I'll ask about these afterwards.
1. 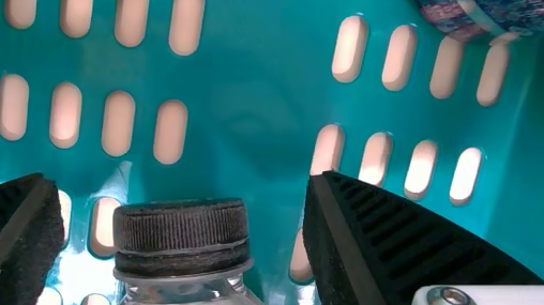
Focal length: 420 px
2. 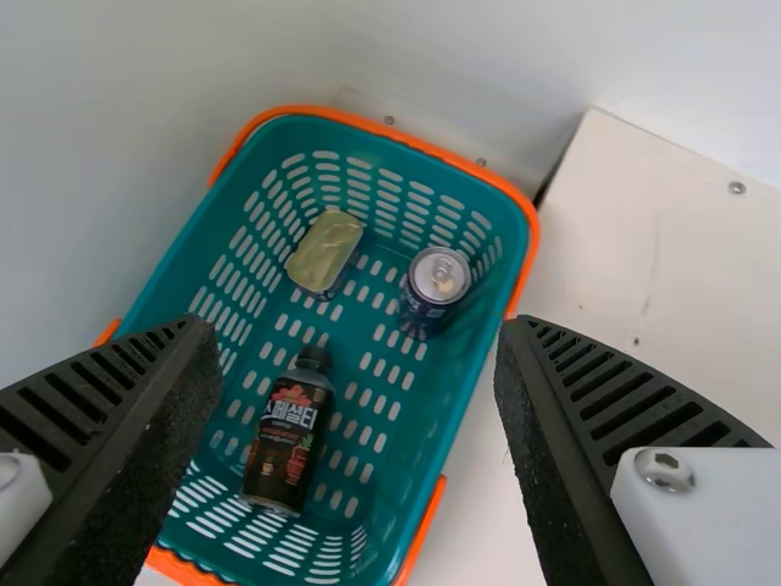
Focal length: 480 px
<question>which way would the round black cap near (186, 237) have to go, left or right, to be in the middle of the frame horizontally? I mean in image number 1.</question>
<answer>Right.</answer>
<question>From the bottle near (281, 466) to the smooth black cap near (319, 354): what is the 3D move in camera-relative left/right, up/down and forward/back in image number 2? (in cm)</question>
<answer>2.3 cm to the right; 9.1 cm up; 7.8 cm forward.</answer>
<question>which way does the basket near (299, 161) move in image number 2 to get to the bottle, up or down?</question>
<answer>Down.</answer>
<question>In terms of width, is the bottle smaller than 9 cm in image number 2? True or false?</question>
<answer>True.</answer>
